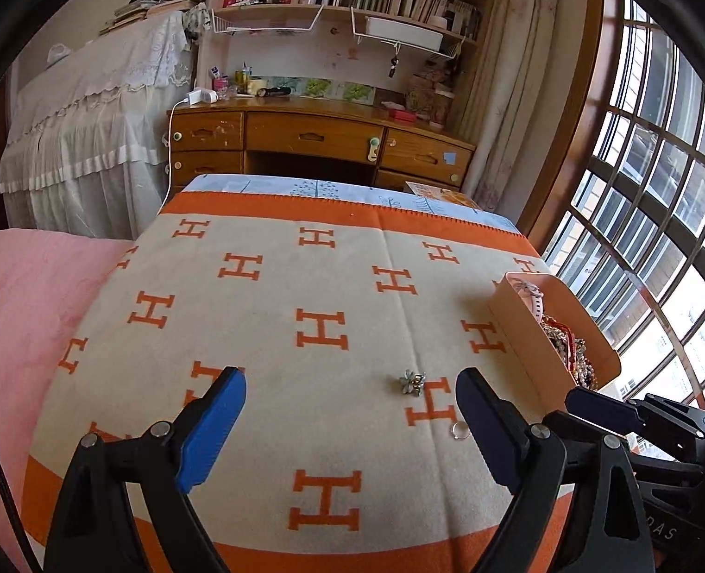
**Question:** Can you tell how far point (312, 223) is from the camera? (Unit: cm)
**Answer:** About 38.5 cm

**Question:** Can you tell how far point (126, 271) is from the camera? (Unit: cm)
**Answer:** About 25.5 cm

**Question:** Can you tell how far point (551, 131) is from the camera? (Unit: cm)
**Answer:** About 65.1 cm

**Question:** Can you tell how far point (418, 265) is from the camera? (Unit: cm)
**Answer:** About 35.5 cm

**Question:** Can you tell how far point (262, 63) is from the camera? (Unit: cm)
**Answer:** About 105.5 cm

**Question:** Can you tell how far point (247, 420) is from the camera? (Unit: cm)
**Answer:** About 17.9 cm

